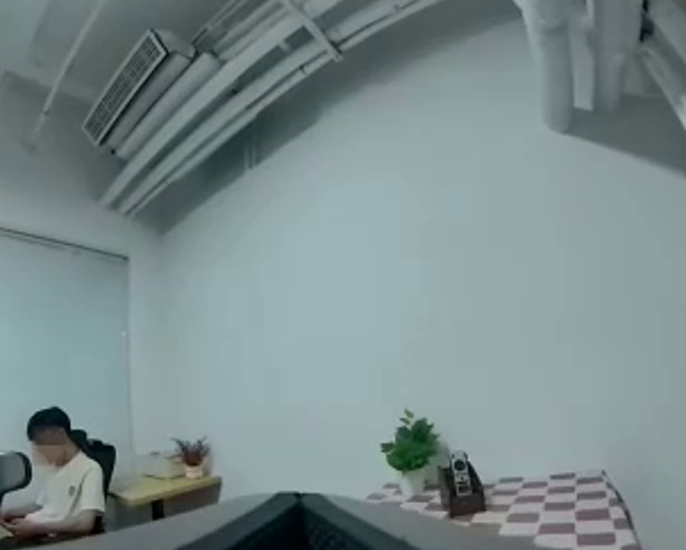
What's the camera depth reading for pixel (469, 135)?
The distance from the camera to pixel (469, 135) is 140.5cm.

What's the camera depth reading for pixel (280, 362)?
The distance from the camera to pixel (280, 362) is 168.5cm.

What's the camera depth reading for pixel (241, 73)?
The distance from the camera to pixel (241, 73) is 161.2cm.

